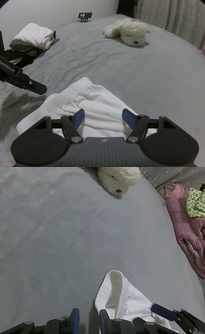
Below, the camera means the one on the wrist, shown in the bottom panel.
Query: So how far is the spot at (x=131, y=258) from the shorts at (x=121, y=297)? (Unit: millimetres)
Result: 137 mm
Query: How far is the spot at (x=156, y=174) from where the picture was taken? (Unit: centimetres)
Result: 205.3 cm
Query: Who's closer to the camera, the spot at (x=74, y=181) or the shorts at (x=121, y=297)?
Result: The shorts at (x=121, y=297)
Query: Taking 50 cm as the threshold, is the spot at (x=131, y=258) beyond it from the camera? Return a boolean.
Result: False
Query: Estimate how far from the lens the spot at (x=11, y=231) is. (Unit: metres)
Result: 0.162 m
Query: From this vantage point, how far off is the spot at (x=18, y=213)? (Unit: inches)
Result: 7.2 in
